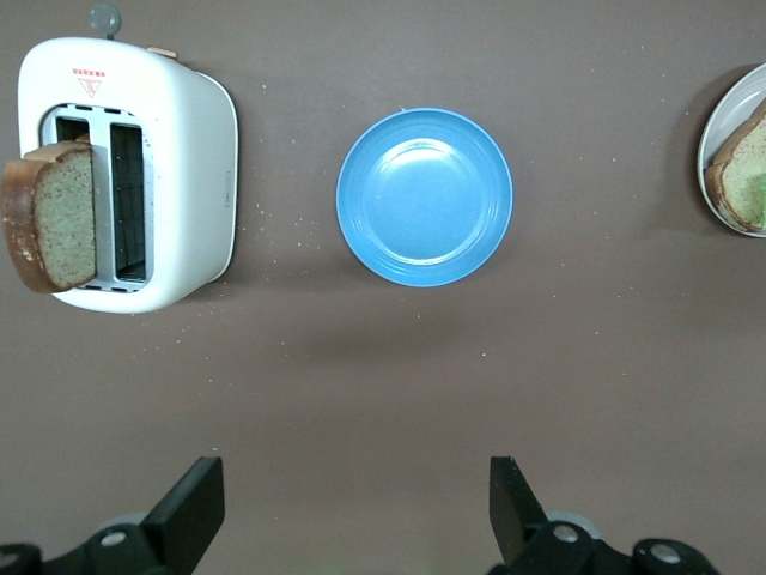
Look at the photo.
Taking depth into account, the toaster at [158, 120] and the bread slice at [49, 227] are 11.3 cm apart.
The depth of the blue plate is 53.4 cm.
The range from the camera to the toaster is 36.4 cm.
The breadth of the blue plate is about 19.7 cm.
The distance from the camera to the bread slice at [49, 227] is 32.7 cm.
